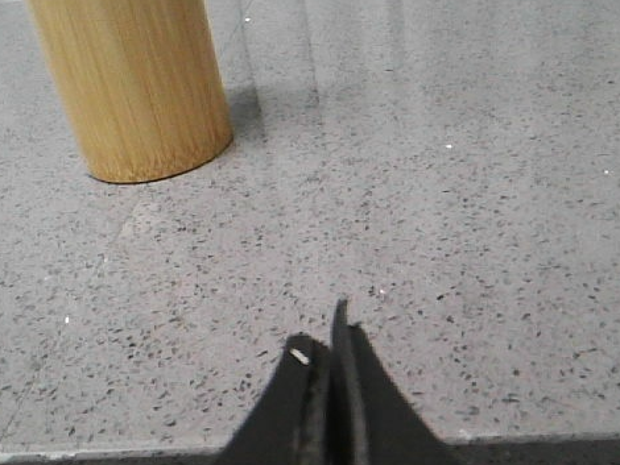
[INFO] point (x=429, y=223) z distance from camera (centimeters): 26
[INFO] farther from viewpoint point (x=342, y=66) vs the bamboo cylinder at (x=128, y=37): point (x=342, y=66)
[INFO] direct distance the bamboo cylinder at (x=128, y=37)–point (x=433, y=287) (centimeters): 17
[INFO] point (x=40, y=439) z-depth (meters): 0.20
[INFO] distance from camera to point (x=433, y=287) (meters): 0.22
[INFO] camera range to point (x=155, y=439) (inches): 7
